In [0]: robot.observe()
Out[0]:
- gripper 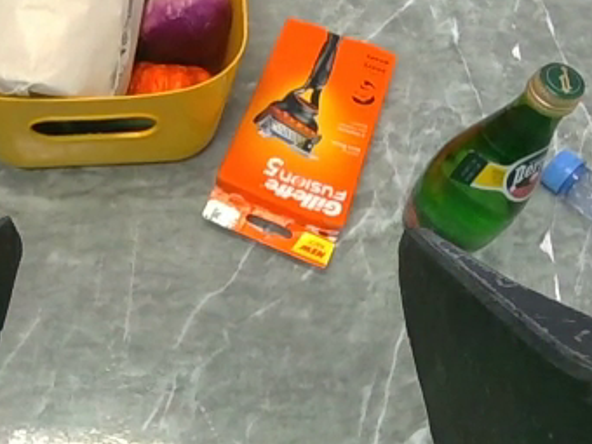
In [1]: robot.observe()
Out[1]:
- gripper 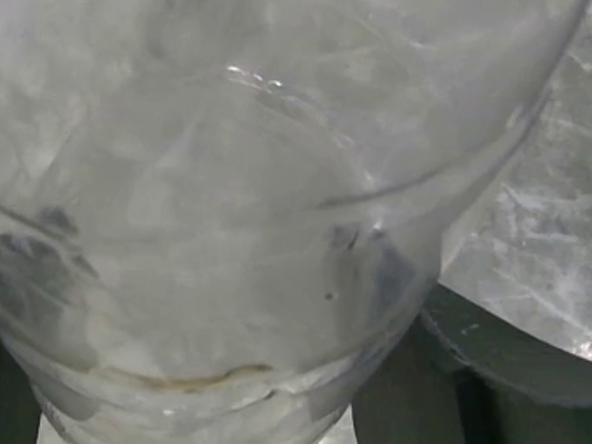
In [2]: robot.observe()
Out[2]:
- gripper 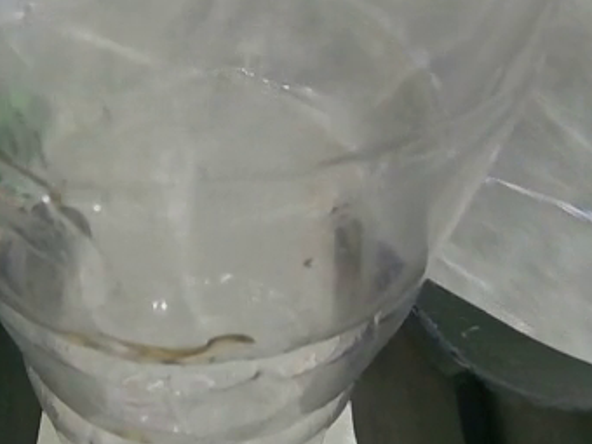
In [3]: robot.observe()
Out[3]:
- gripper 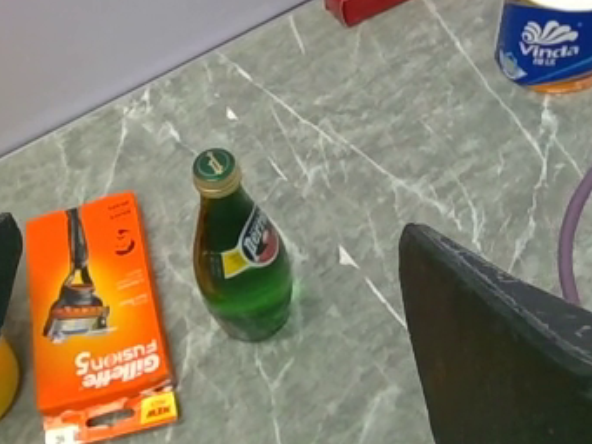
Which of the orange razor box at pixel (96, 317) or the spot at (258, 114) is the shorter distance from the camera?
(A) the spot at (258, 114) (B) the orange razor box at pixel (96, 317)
B
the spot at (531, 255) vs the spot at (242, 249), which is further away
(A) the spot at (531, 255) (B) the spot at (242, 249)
A
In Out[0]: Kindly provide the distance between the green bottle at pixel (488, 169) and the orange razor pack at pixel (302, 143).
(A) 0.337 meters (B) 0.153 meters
B
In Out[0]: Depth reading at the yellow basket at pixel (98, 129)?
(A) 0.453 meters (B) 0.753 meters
A
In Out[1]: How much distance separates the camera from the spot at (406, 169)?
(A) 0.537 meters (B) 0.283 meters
B
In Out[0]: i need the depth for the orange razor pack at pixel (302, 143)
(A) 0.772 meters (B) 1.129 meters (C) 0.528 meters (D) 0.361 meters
C
